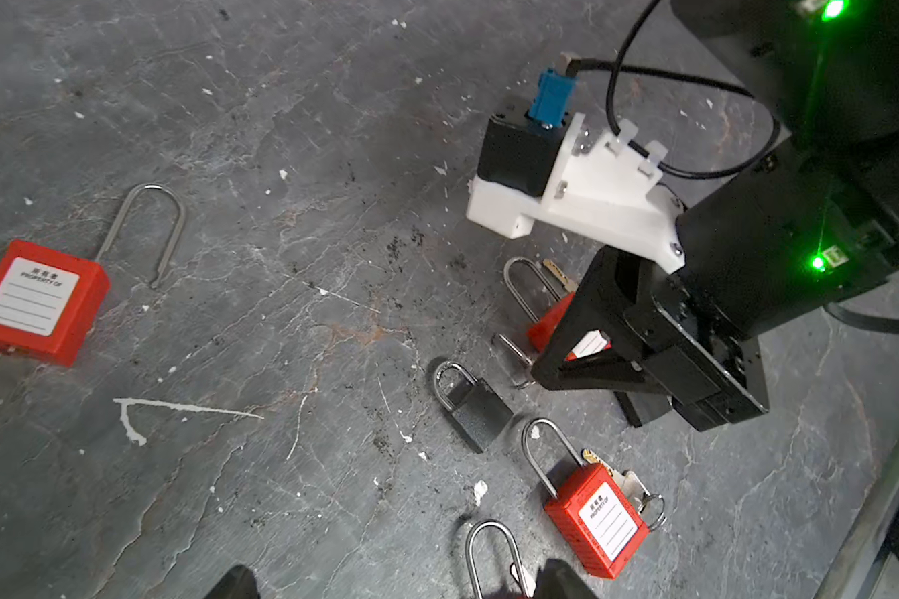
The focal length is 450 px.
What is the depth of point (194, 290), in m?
0.246
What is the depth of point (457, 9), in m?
0.386
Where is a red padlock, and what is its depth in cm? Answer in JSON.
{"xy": [597, 520], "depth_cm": 25.2}
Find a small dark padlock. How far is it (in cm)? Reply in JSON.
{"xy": [481, 414], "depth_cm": 26.3}
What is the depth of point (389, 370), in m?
0.265
